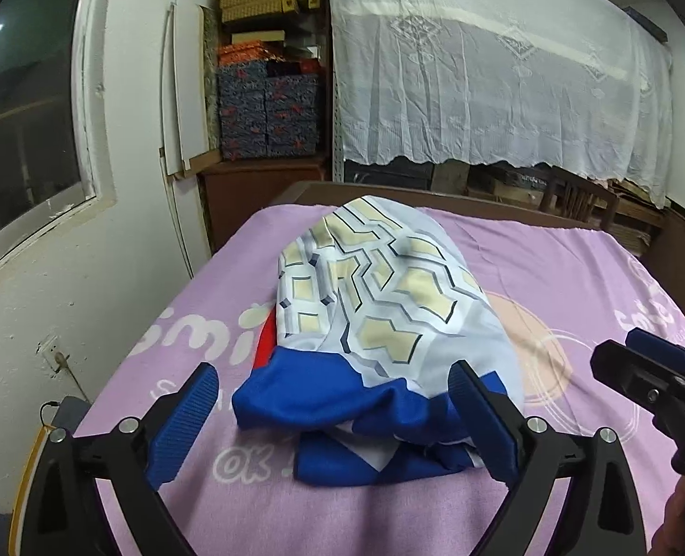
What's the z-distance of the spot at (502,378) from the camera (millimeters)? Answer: 132
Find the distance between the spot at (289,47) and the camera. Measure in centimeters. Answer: 129.5
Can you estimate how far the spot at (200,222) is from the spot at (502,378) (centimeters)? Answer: 147.7
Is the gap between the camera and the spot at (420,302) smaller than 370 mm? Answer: Yes.
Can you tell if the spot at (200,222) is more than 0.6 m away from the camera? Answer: Yes.
